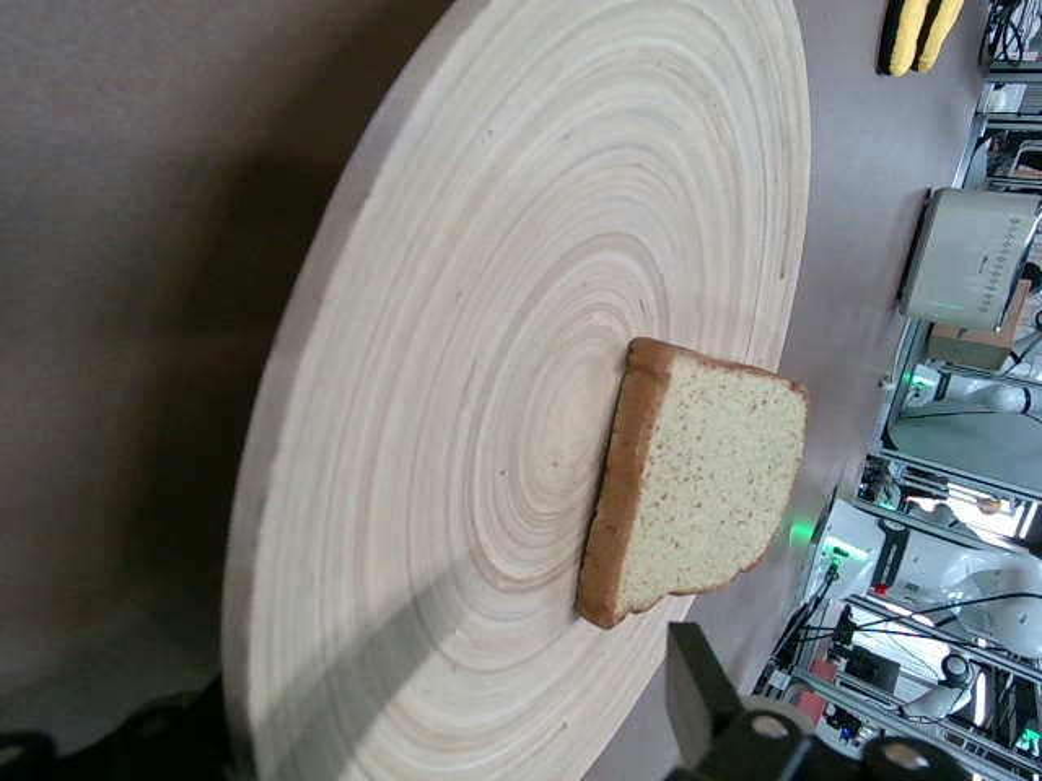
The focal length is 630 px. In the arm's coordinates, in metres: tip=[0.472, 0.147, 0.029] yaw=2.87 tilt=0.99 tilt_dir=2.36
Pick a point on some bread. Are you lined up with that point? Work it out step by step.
Bread: pixel (707, 431)
Where the gripper would land if it went straight down: (436, 605)
Gap right in the picture: about 0.143 m
Gap up in the picture: about -0.009 m (as if seen from straight overhead; perspective puts the point's pixel above the landing spot)
Picture right, in the arm's axes = (cos(yaw), sin(yaw)) = (cos(2.87), sin(2.87)) = (-0.963, 0.268)
Picture up, in the arm's axes = (-sin(yaw), cos(yaw)) = (-0.268, -0.963)
Move = gap right * picture right + gap up * picture up = 0.143 * (-0.963, 0.268) + (-0.009) * (-0.268, -0.963) = (-0.135, 0.047) m
New position = tip + move = (0.472, 0.147) + (-0.135, 0.047) = (0.337, 0.194) m
Distance to move = sqrt((-0.135)^2 + 0.047^2) = 0.143 m
Lined up (within 0.02 m)? 0.143 >= 0.02, so no
